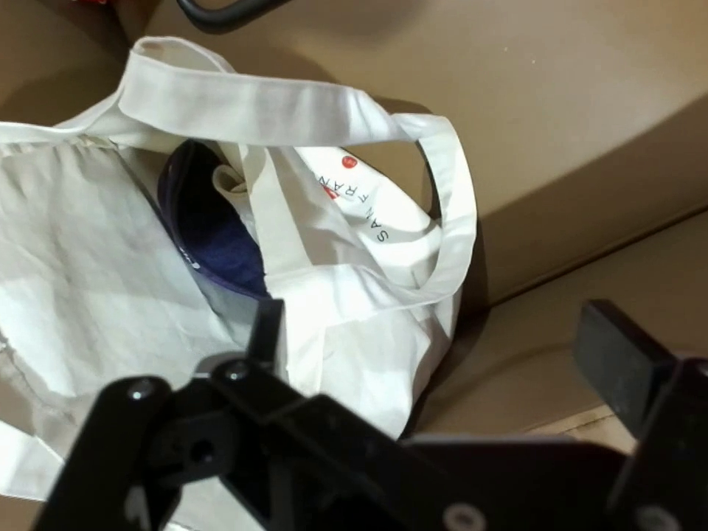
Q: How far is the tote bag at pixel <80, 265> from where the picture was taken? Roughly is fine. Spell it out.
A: Thirty-eight centimetres
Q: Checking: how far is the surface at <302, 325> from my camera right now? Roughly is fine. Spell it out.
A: Twenty-six centimetres
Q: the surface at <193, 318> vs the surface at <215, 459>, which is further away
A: The surface at <193, 318>
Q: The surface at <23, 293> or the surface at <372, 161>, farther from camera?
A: The surface at <372, 161>
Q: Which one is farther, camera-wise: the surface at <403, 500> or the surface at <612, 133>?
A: The surface at <612, 133>
